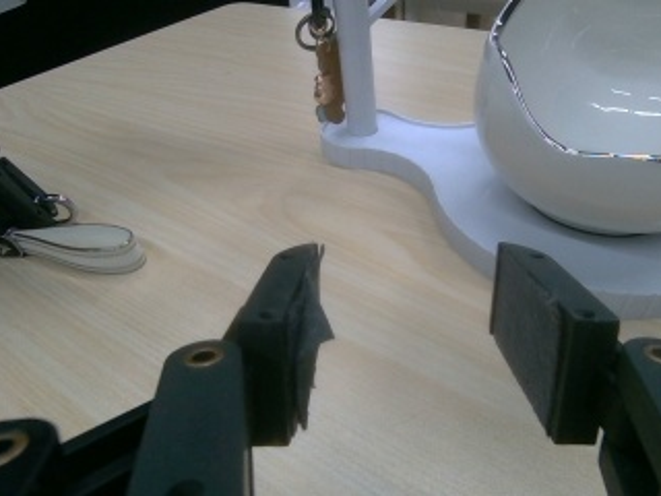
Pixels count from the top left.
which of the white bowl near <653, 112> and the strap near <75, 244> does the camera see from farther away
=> strap
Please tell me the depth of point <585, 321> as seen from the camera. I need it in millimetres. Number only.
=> 67
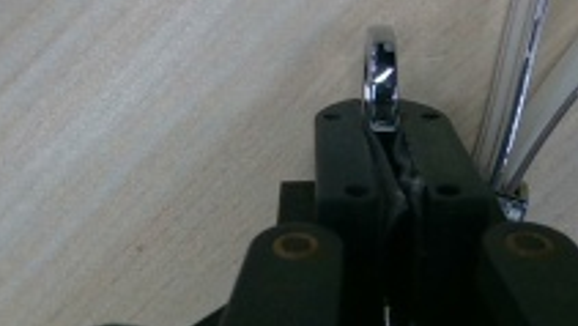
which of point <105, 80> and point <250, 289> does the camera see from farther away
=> point <105, 80>
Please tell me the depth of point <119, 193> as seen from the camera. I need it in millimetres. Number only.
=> 118
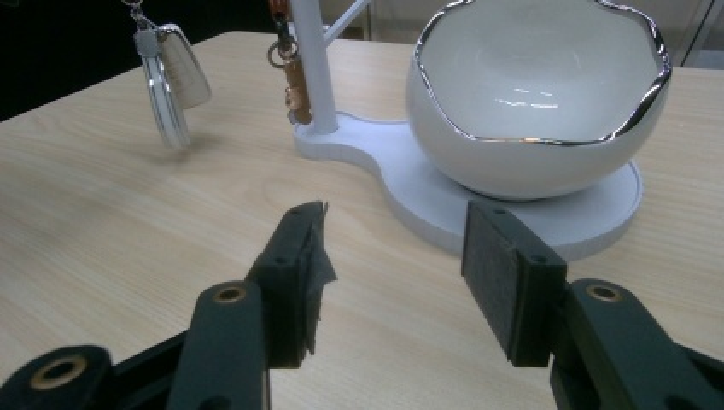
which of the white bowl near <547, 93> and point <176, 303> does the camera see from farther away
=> white bowl near <547, 93>
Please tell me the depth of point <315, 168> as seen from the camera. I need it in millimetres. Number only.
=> 291
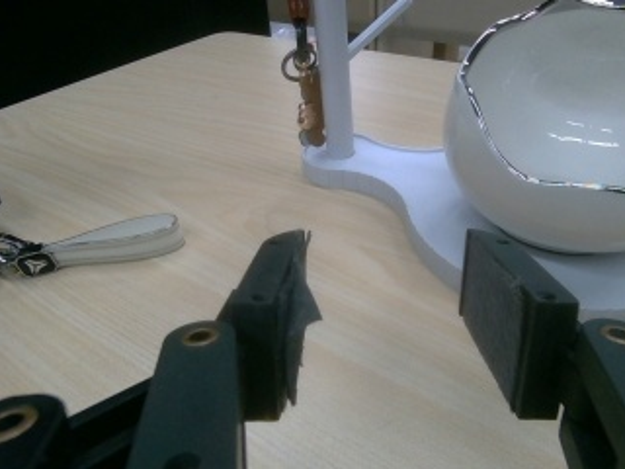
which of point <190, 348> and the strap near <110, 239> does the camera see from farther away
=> strap near <110, 239>
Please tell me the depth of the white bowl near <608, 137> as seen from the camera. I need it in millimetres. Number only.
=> 221
